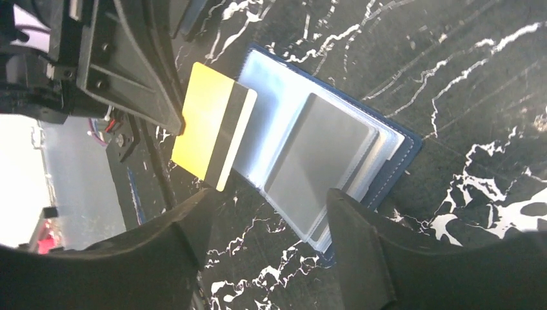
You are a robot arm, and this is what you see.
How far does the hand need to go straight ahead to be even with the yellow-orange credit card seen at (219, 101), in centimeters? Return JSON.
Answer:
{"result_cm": 7.3}
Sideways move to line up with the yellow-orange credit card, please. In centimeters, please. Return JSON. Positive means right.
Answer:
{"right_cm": -3.5}
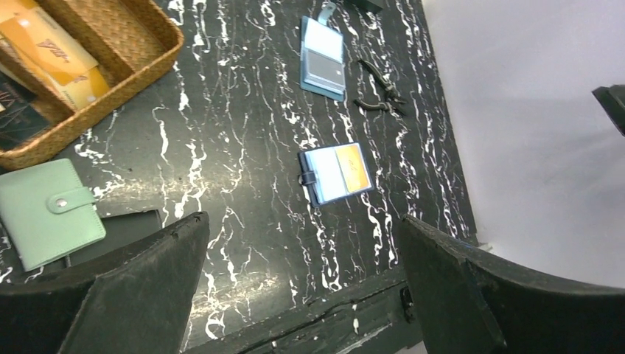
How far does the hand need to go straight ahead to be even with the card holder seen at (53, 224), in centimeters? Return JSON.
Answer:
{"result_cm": 9.8}
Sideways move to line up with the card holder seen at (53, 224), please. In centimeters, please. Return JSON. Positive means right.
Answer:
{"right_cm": -27.0}
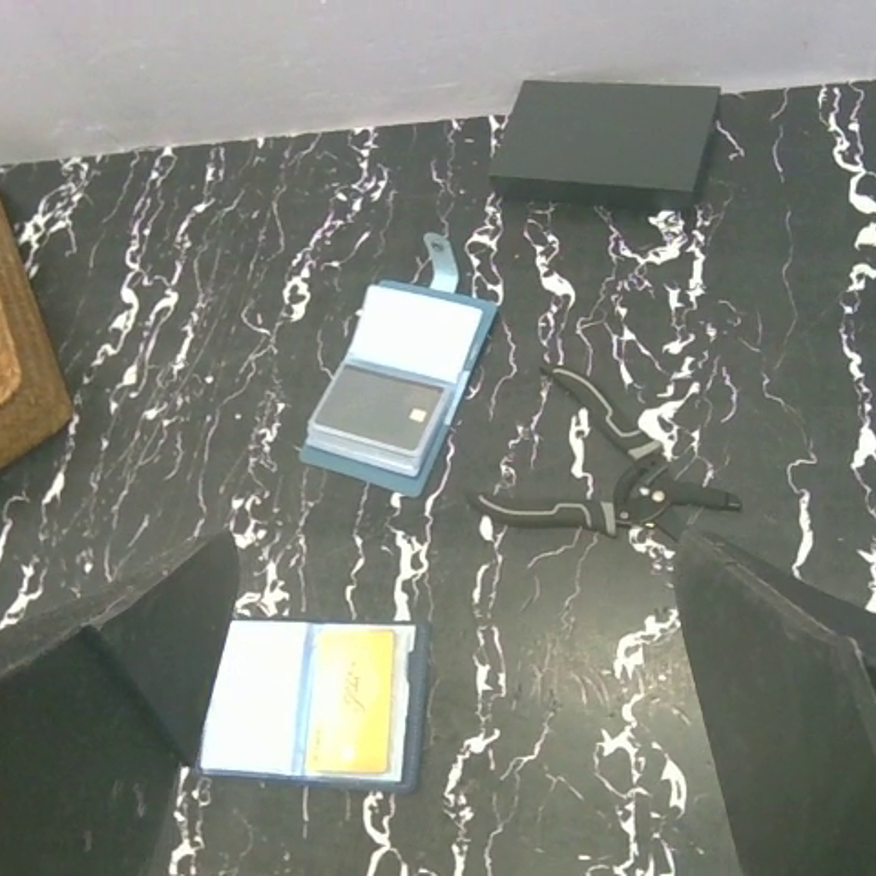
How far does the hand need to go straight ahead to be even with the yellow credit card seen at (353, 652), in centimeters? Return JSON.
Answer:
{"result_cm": 14.7}
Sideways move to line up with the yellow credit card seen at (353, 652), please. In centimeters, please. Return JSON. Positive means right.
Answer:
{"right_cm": -6.9}
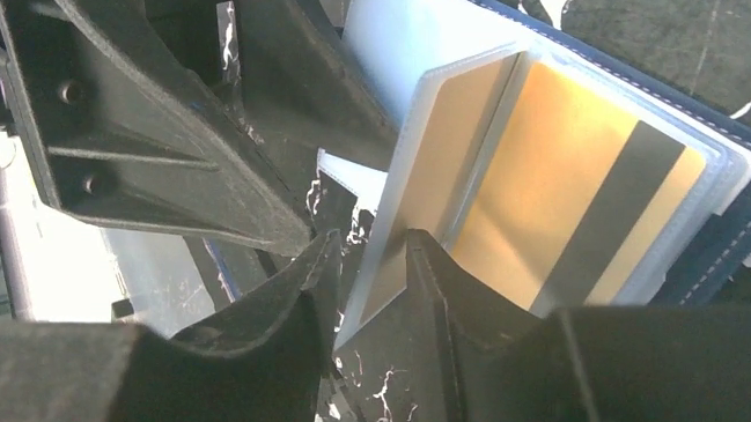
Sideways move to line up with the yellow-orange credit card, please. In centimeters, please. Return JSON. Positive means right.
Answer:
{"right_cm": 5.9}
